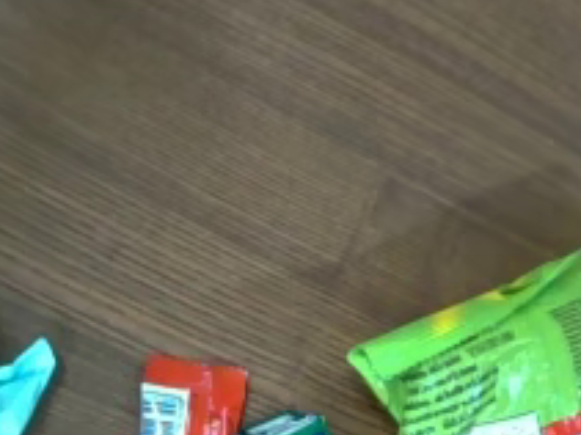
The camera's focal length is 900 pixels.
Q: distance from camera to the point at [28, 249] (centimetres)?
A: 29.1cm
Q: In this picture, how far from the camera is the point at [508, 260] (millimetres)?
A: 351mm
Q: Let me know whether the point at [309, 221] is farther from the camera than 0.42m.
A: no
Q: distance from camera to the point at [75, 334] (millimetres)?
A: 293mm
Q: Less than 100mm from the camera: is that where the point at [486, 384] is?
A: no
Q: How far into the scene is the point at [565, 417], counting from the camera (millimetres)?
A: 306mm
